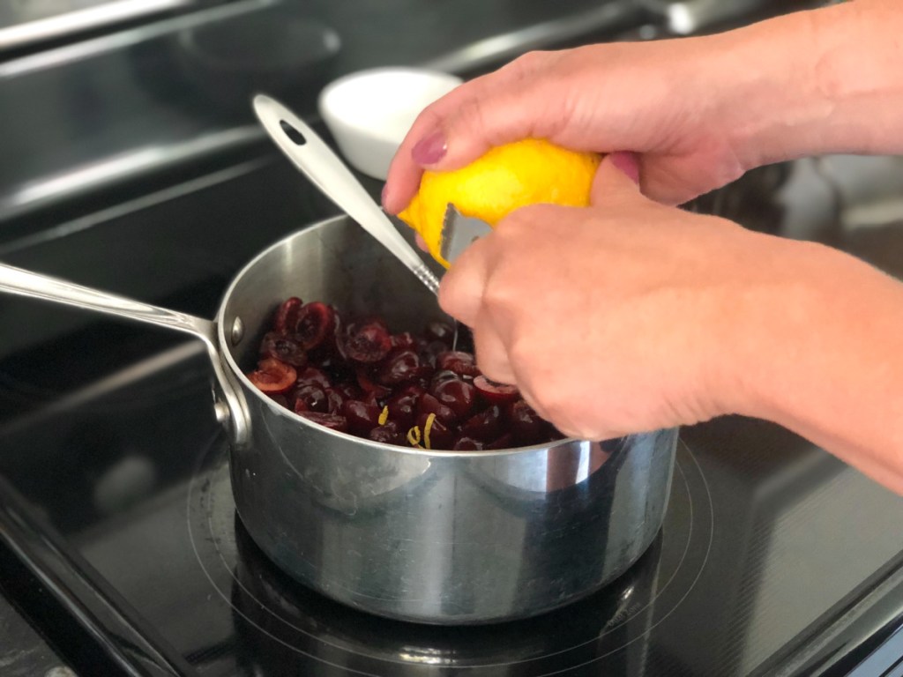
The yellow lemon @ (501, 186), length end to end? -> Maybe 0.078 metres.
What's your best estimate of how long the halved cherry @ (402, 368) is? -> Roughly 0.021 metres at its longest.
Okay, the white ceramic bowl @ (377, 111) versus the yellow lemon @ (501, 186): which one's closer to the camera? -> The nearer one is the yellow lemon.
